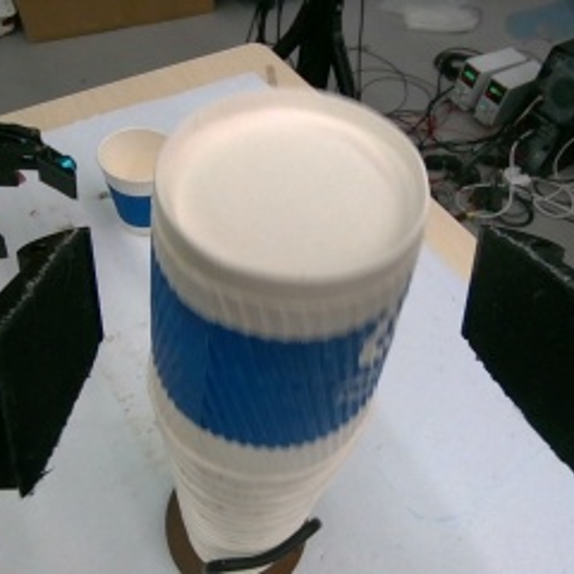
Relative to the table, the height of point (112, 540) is 0.0 cm.
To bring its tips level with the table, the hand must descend 33.4 cm.
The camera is 42.8 cm above the table.
